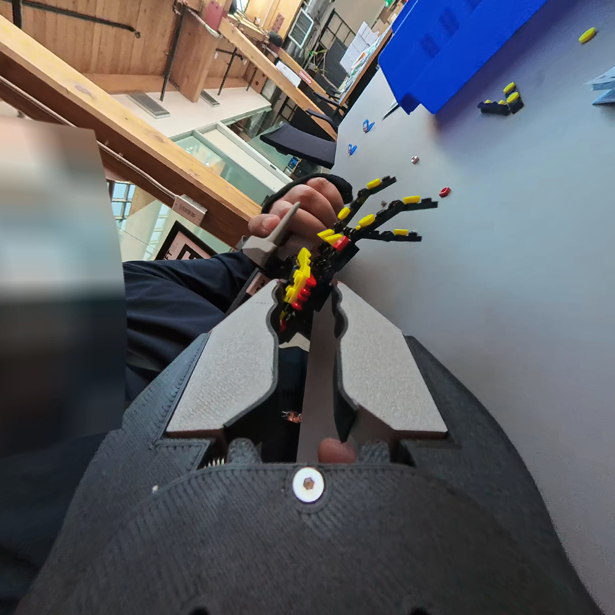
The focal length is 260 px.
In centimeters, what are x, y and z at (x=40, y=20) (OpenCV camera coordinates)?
(-256.8, -275.2, 247.8)

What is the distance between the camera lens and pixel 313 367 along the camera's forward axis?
266 millimetres

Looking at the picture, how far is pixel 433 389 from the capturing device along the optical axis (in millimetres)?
74

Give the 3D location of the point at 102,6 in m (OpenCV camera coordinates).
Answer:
(-2.299, -3.381, 2.895)

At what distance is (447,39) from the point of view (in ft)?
0.942

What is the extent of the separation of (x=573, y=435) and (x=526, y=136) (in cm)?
20.1

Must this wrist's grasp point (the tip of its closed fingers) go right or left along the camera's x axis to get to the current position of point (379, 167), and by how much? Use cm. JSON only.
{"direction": "right", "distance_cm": 12.1}

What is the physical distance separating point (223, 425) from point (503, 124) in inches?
11.67

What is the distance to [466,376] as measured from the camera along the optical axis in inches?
5.14

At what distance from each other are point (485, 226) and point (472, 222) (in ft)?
0.046

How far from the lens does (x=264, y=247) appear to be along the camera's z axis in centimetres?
16.5

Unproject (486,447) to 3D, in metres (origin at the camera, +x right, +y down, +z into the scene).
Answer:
(0.042, 0.033, 0.060)

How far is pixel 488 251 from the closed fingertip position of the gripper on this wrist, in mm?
114

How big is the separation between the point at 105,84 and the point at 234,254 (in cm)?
471.7

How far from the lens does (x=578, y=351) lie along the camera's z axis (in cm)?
9.9

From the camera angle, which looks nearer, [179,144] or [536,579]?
[536,579]

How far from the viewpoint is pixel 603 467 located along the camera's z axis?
80mm

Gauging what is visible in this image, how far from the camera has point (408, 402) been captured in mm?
70

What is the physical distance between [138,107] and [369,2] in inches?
189.34

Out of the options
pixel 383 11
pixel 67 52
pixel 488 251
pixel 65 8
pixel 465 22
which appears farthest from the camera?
pixel 383 11

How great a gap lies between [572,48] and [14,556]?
56.1 cm

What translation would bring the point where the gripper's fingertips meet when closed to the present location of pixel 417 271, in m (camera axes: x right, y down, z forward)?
(0.088, -0.015, 0.054)

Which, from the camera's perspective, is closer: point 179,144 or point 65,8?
point 65,8

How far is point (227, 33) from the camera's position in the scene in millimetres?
4047

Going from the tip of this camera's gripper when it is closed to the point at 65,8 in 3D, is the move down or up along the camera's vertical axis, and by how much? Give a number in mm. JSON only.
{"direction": "up", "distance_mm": 2966}

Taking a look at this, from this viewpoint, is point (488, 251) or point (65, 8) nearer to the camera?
point (488, 251)

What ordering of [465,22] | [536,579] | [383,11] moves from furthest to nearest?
1. [383,11]
2. [465,22]
3. [536,579]
